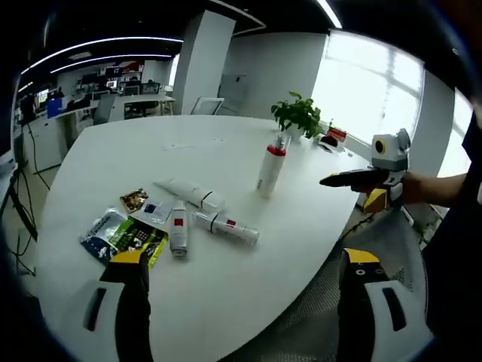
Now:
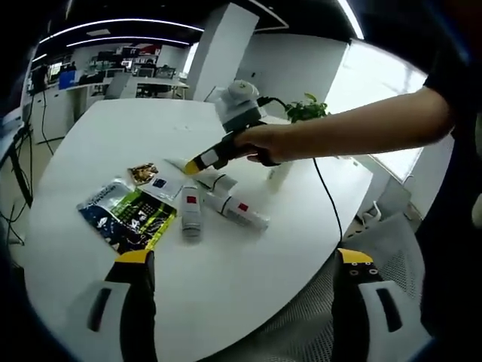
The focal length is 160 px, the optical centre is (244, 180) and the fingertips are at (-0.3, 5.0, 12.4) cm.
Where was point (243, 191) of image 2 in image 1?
[232, 205]
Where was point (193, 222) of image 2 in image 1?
[180, 244]
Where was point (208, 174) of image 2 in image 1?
[195, 193]
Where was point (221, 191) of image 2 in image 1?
[209, 209]
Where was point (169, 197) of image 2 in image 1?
[161, 222]
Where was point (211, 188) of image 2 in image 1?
[199, 207]
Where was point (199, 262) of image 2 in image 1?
[192, 280]
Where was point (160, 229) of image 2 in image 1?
[155, 253]
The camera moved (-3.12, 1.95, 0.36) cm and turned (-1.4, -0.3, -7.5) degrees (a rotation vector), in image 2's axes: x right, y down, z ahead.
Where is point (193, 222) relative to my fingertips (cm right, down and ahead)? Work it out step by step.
Match in image 1: (180, 244)
Lens distortion: too large to triangulate
Depth by eye ≈ 21.2 cm
Right of the camera ≈ -7.2 cm
Down from the camera ≈ 6.0 cm
From the fingertips = (right, down, depth) - fingertips = (-7.2, 6.0, 21.2) - (-0.3, 5.0, 12.4) = (-6.9, 1.0, 8.8) cm
Between the fingers? no
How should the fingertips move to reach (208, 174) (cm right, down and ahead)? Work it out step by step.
Match in image 1: (195, 193)
Lens distortion: too large to triangulate
Depth by eye ≈ 33.8 cm
Right of the camera ≈ -7.9 cm
Down from the camera ≈ -1.3 cm
From the fingertips = (right, down, depth) - fingertips = (-7.9, -1.3, 33.8) - (-0.3, 5.0, 12.4) = (-7.6, -6.3, 21.4) cm
Between the fingers? no
